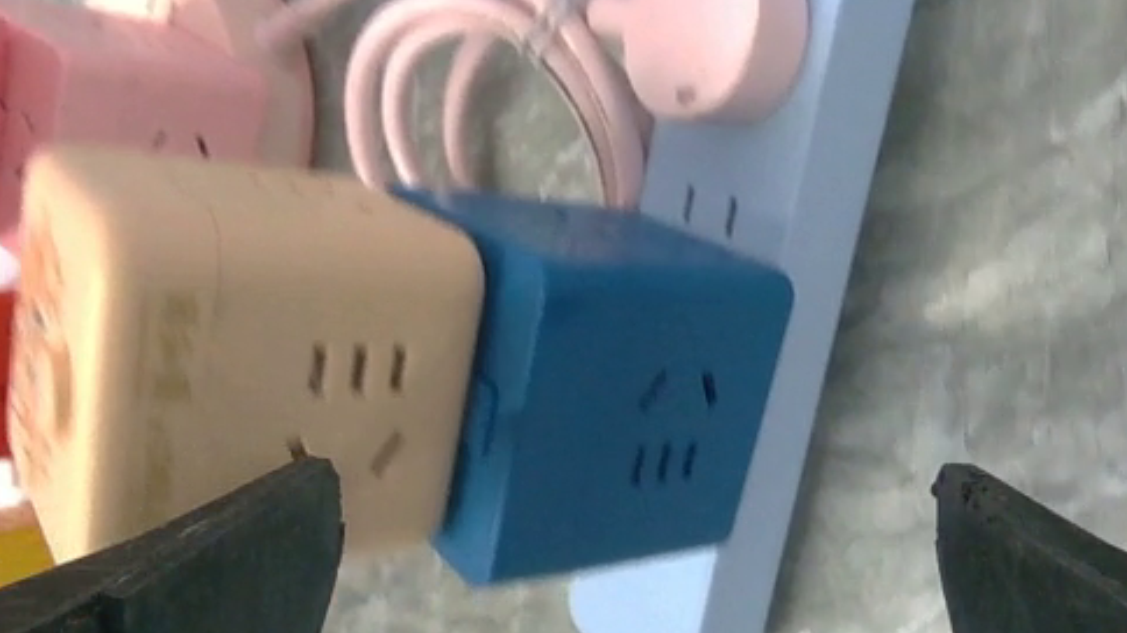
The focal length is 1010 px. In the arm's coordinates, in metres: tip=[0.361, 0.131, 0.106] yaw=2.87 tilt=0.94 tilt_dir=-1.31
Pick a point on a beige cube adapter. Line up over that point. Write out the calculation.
Beige cube adapter: at (245, 299)
Where the gripper would land: (892, 403)
Error right in the image ≈ -0.041 m
Error up in the image ≈ 0.027 m
Image right, in the arm's axes = (cos(yaw), sin(yaw)) = (cos(2.87), sin(2.87)) = (-0.963, 0.268)
Image up, in the arm's axes = (-sin(yaw), cos(yaw)) = (-0.268, -0.963)
Move = error right * image right + error up * image up = -0.041 * (-0.963, 0.268) + 0.027 * (-0.268, -0.963) = (0.032, -0.037) m
Goal = tip + move = (0.361, 0.131) + (0.032, -0.037) = (0.393, 0.094) m
Length of the move = sqrt(0.032^2 + (-0.037)^2) = 0.049 m
Lined up before moving (within 0.02 m)? 0.049 >= 0.02, so no
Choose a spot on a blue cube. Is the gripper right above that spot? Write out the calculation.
Blue cube: at (629, 333)
Where the gripper would land: (892, 403)
Error right in the image ≈ -0.019 m
Error up in the image ≈ 0.020 m
Image right, in the arm's axes = (cos(yaw), sin(yaw)) = (cos(2.87), sin(2.87)) = (-0.963, 0.268)
Image up, in the arm's axes = (-sin(yaw), cos(yaw)) = (-0.268, -0.963)
Move = error right * image right + error up * image up = -0.019 * (-0.963, 0.268) + 0.020 * (-0.268, -0.963) = (0.013, -0.024) m
Goal = tip + move = (0.361, 0.131) + (0.013, -0.024) = (0.374, 0.107) m
Length of the move = sqrt(0.013^2 + (-0.024)^2) = 0.027 m
Lined up (within 0.02 m)? 0.027 >= 0.02, so no
